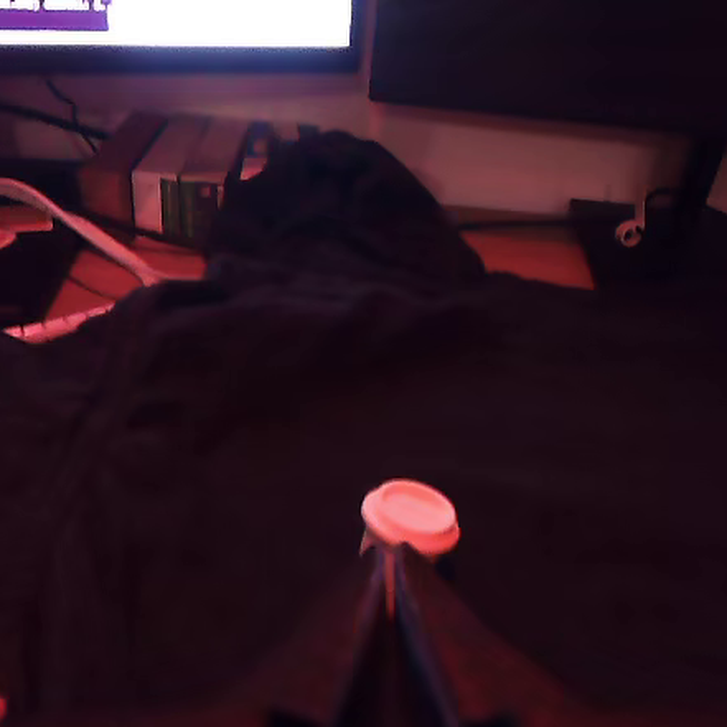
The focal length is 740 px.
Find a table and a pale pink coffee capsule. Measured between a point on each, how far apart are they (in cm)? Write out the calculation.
Table: pixel (617, 493), depth ~ 34.7 cm
Pale pink coffee capsule: pixel (411, 516), depth ~ 26.7 cm
Gap across the image ~ 10.1 cm
Depth gap = 34.7 - 26.7 = 8.0 cm
Total distance = sqrt(gap across the image**2 + depth gap**2) = sqrt(10.1**2 + 8.0**2) = 12.9 cm
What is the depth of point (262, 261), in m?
0.439
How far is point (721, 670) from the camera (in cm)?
27.4
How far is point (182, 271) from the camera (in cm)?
49.1
